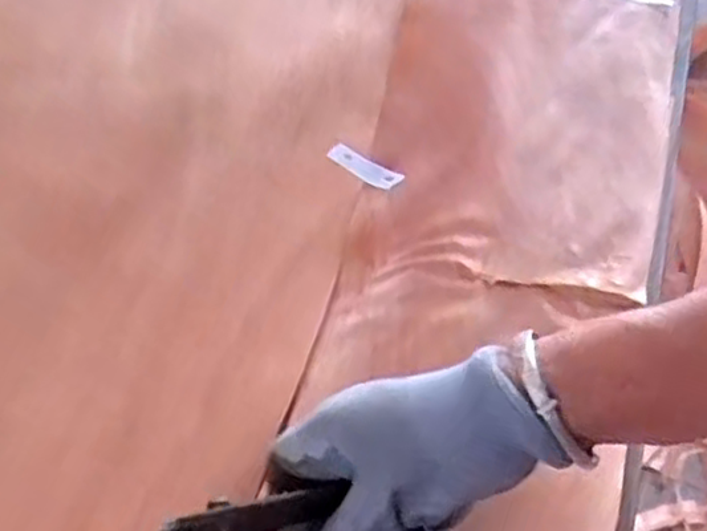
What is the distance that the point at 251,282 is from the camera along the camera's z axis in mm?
470

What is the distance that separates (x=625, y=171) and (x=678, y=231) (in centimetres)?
100.6

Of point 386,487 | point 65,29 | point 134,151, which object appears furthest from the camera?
point 65,29

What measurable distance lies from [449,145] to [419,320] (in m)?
0.117

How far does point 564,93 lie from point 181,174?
0.243 meters

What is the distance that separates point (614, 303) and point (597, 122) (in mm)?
133

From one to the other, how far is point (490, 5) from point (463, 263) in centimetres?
20.5

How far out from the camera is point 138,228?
1.587ft

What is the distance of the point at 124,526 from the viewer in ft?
1.321

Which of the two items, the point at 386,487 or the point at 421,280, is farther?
the point at 421,280

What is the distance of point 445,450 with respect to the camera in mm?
330

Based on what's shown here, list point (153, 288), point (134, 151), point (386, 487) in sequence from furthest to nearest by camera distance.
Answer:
point (134, 151), point (153, 288), point (386, 487)

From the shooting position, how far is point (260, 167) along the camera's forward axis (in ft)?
1.688

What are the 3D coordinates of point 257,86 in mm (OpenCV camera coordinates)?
(-60, -112, 558)

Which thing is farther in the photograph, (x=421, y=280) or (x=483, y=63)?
(x=483, y=63)

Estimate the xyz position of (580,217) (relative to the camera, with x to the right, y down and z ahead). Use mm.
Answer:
(129, -28, 500)

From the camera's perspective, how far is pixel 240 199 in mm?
503

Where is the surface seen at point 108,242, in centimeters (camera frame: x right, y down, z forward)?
(-13.1, -1.2, 47.6)

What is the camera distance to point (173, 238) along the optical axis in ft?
1.583

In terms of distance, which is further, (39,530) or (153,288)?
(153,288)

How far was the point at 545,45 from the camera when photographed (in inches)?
22.56

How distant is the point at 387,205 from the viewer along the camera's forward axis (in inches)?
19.63

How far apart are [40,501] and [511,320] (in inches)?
9.54
